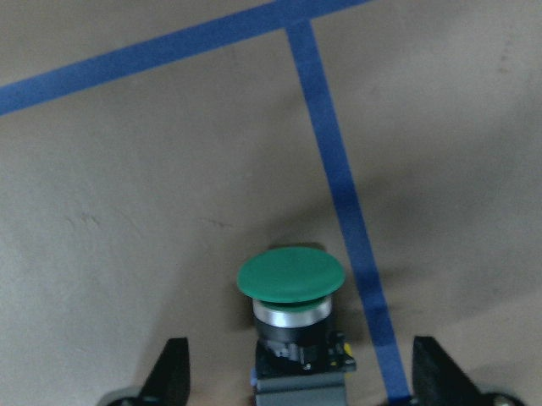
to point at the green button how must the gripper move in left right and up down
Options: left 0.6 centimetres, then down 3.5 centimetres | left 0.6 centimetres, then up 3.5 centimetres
left 0.6 centimetres, then up 3.5 centimetres
